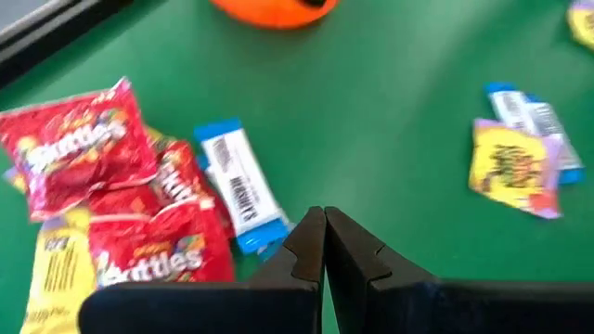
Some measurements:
| fingertip move to the red candy packet at (x=75, y=139) | 0.152 m to the left, then 0.009 m up, then 0.087 m forward |
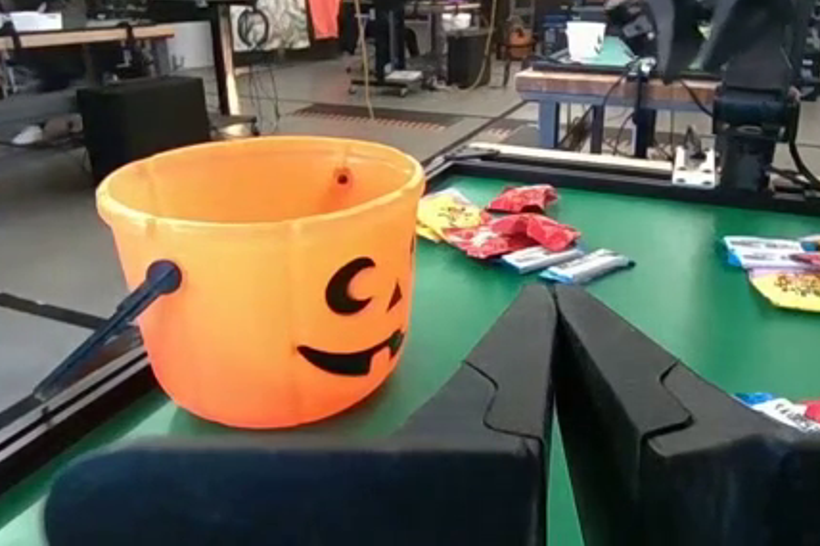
| fingertip move to the orange bucket at (x=276, y=318) | 0.119 m to the left, then 0.098 m down, then 0.166 m forward |
